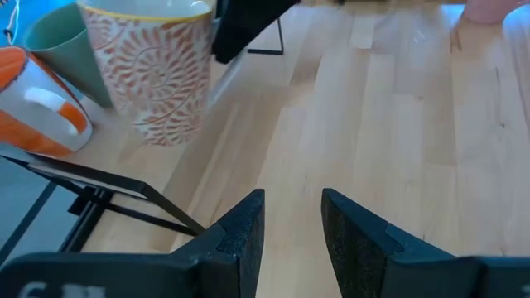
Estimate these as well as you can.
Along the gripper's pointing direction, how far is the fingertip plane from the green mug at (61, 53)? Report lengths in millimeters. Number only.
198

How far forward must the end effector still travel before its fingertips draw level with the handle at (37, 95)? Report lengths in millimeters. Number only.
158

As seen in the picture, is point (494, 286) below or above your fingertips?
below

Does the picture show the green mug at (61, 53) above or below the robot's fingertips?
above

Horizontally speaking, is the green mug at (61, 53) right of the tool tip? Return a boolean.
false

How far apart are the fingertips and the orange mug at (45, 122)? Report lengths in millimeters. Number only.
292

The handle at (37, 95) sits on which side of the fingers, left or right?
left

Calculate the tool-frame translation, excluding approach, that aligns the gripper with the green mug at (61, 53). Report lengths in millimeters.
226 left; 58 up

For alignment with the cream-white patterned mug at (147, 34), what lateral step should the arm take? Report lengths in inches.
3.3 left

